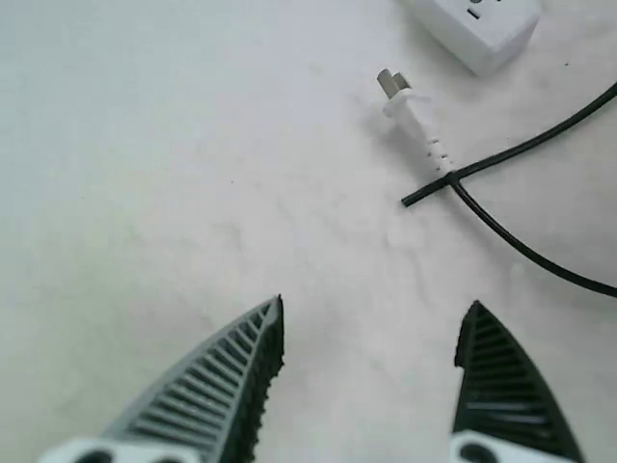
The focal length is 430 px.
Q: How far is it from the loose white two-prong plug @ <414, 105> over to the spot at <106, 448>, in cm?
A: 17.0 cm
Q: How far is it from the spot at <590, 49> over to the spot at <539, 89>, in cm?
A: 2.9 cm
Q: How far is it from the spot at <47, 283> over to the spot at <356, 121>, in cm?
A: 17.3 cm
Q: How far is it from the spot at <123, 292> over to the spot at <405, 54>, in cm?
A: 17.8 cm
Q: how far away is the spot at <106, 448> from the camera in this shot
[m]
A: 0.074 m
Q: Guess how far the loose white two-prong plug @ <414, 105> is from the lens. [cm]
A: 19.2 cm
